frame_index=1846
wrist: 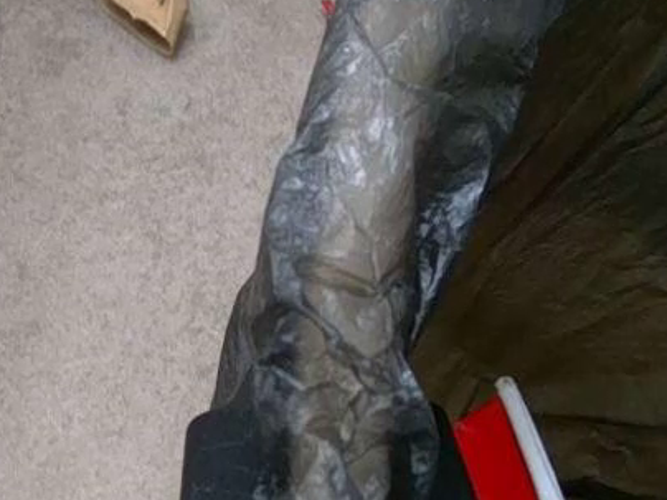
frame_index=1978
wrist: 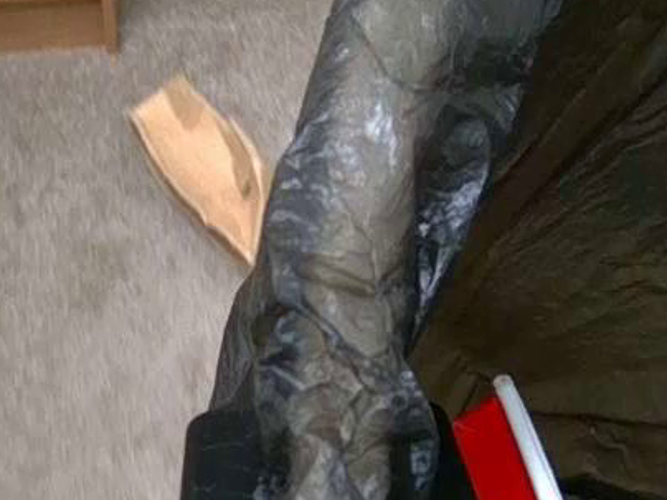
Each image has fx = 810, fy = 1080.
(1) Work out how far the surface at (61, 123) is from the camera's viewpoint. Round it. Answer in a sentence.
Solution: The camera is separated from the surface at (61, 123) by 0.84 m.
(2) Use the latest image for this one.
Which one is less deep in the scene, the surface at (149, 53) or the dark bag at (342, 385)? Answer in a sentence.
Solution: Of the surface at (149, 53) and the dark bag at (342, 385), the one in front from the camera's view is the dark bag at (342, 385).
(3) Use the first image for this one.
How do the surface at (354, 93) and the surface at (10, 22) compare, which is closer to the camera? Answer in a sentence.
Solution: Looking at the surface at (354, 93) and the surface at (10, 22), what sits nearer the lens is the surface at (354, 93).
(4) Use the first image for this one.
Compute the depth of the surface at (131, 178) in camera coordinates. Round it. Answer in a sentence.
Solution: The z-distance from the camera to the surface at (131, 178) is 0.89 m.
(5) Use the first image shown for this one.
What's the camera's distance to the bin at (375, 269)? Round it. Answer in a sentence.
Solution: From the look of it, the bin at (375, 269) is 0.12 m from the camera.
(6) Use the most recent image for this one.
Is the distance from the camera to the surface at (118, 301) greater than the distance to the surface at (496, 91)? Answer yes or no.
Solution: Yes.
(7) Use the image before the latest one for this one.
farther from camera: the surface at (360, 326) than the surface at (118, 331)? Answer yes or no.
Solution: No.
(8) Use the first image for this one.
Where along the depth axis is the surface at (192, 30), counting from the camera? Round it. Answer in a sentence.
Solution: The distance between the lens and the surface at (192, 30) is 1.09 m.
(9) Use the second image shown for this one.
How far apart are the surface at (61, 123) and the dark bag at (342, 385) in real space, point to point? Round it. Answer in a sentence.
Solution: Measured point to point, the surface at (61, 123) and the dark bag at (342, 385) are 0.79 m apart.
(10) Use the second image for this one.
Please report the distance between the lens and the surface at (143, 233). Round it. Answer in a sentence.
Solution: The surface at (143, 233) lies at roughly 0.75 m from the camera.
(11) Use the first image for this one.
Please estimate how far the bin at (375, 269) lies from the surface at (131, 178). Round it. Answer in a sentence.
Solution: The surface at (131, 178) lies at a distance from the bin at (375, 269) of about 0.81 m.
